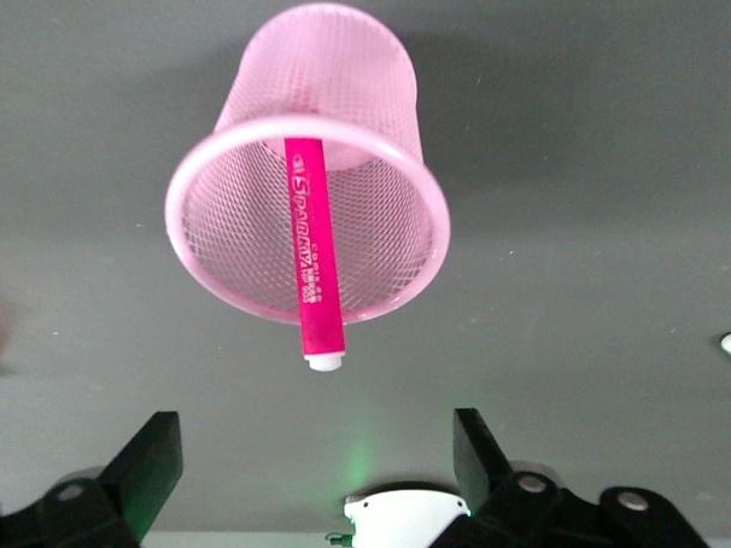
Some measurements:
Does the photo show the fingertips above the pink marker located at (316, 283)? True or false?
False
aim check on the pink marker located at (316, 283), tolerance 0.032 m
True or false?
False
